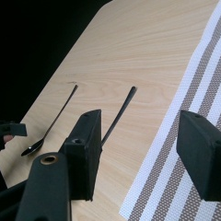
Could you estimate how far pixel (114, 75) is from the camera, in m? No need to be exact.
0.36 m
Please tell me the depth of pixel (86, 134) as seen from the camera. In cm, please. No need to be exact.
8 cm
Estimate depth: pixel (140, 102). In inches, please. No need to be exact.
11 in
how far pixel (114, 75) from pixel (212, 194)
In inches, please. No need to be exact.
12 in
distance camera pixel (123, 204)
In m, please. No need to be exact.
0.20 m
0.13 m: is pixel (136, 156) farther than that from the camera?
Yes
